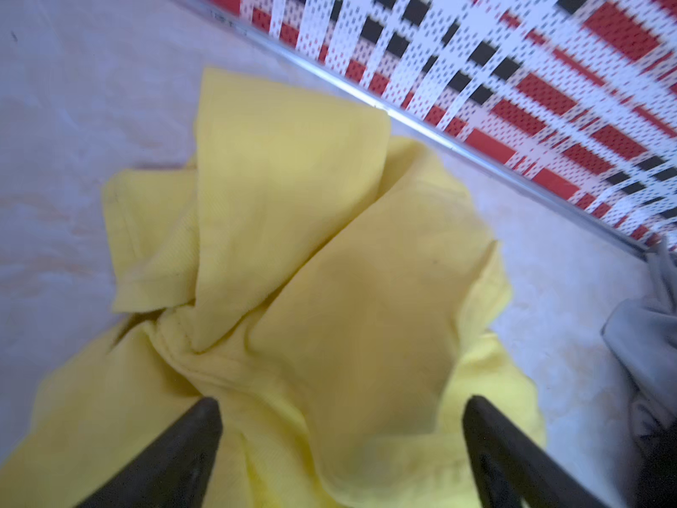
| the point at (470, 31) depth from viewpoint | 27.9 centimetres |
| the point at (272, 437)/the point at (503, 210) closer to camera | The point at (272, 437) |
| camera-to-point at (36, 58) distance | 20.5 centimetres |
| closer: the point at (136, 317) or the point at (224, 440) | The point at (224, 440) |
| dist the point at (136, 317) to the point at (272, 437) | 8.4 centimetres |
| point-to-point distance the point at (470, 31)–the point at (482, 49) | 2.3 centimetres |
| the point at (482, 49) camera distance | 29.0 centimetres |
